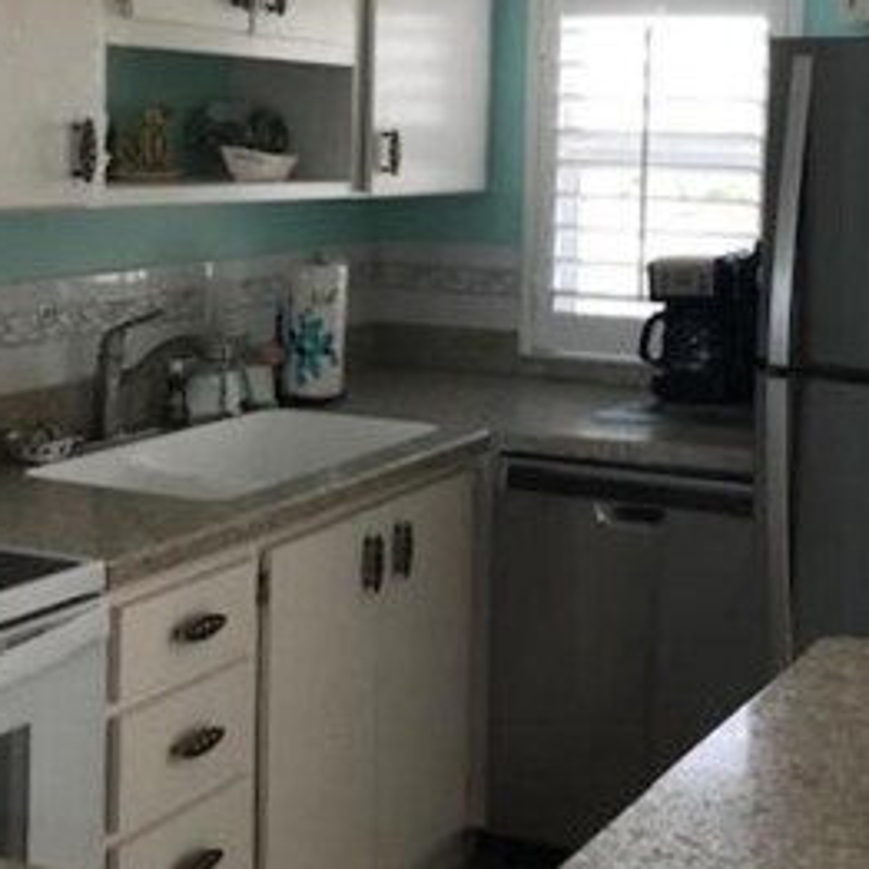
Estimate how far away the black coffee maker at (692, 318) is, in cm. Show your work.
Edge pixels: (698, 256), (698, 406)
Actual size ≈ 31.2 cm
Size in pixels = 406 − 256 = 150 px
Focal length ≈ 1760 px
Distance from the camera = focal length × actual size / size in pixels = 1760 × 31.2 / 150 = 366.1 cm
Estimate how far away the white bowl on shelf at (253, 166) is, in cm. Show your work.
Edge pixels: (220, 154), (296, 165)
Actual size ≈ 15.1 cm
Size in pixels = √((296 − 220)² + (165 − 154)²) = 77 px
Distance from the camera = focal length × actual size / size in pixels = 1760 × 15.1 / 77 = 345.1 cm
